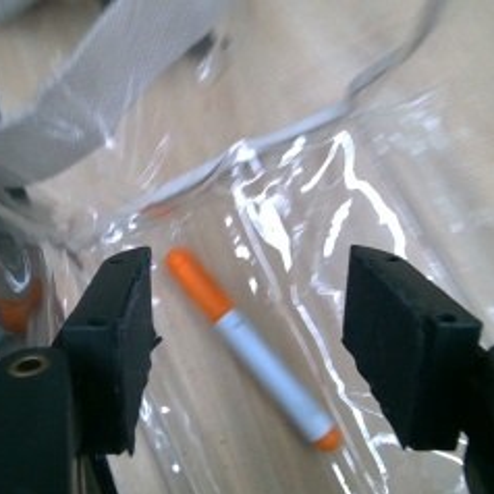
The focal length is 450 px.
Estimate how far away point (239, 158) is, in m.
0.274
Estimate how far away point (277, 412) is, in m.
0.246
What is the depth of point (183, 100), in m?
0.290
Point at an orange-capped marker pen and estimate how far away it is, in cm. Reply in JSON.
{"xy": [308, 416], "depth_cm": 23.4}
